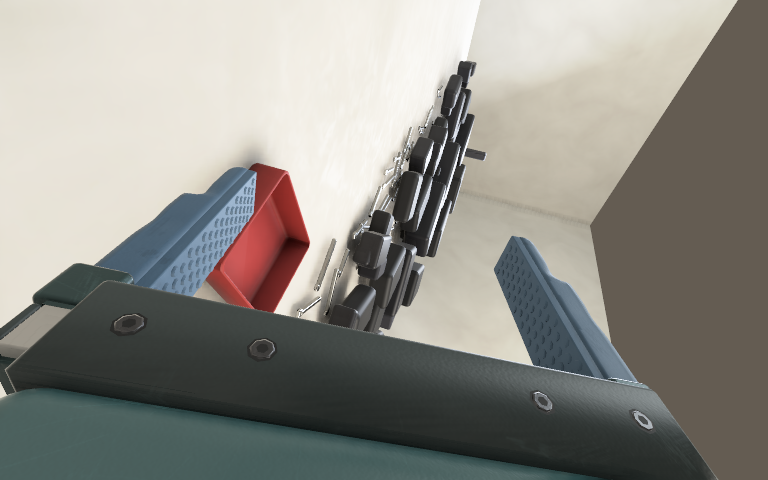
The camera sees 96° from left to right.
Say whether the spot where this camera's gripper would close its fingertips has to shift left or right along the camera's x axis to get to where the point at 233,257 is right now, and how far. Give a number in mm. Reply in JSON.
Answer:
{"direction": "left", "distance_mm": 142}

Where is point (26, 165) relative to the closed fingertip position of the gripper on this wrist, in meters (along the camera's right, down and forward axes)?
(-0.161, -0.026, 0.004)

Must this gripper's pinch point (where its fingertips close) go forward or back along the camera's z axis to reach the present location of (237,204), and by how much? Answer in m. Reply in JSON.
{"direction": "back", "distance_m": 0.027}

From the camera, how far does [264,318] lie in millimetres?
63

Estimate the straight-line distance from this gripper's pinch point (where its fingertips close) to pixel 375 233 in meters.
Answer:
0.56

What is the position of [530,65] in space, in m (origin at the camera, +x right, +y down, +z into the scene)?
(1.233, -1.469, 2.937)

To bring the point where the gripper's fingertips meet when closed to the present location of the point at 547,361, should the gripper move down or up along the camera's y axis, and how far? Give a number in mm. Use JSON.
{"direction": "down", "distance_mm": 46}

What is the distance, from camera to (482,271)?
3.05m

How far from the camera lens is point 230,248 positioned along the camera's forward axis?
10.54 inches

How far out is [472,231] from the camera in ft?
11.26

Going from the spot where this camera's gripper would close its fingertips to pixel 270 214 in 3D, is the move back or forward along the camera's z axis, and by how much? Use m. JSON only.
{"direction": "forward", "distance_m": 0.219}

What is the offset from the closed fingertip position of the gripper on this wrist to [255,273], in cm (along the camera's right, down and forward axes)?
(-13.9, 4.3, 22.4)

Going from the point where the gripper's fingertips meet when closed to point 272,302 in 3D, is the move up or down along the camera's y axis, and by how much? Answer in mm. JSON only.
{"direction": "down", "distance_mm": 75}

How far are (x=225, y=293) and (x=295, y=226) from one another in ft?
0.37

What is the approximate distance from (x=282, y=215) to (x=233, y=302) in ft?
0.35

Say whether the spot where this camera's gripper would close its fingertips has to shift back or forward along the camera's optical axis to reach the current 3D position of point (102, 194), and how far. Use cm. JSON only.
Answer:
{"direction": "forward", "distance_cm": 4.1}

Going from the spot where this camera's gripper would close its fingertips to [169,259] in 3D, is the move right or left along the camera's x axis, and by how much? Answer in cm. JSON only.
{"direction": "left", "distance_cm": 5.4}

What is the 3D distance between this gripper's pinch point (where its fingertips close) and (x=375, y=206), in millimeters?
710

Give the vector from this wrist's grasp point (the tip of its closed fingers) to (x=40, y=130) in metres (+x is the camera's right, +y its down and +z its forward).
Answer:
(-0.156, -0.043, 0.005)

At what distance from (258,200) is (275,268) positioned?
0.13 metres
